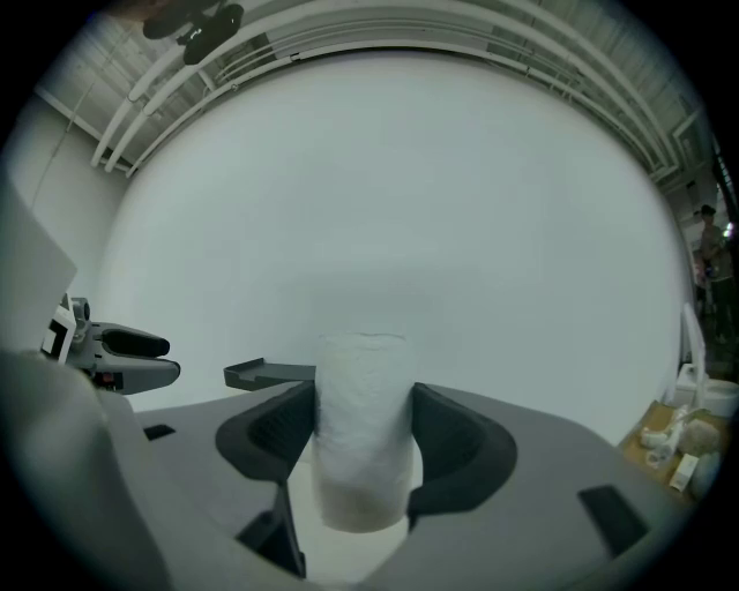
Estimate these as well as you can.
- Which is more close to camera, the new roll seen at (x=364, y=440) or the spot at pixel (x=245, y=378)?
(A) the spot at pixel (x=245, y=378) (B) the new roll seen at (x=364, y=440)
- B
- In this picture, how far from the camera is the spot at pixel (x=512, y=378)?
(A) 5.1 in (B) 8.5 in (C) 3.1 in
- B
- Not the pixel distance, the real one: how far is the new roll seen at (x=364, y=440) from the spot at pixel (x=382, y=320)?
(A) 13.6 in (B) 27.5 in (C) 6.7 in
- C
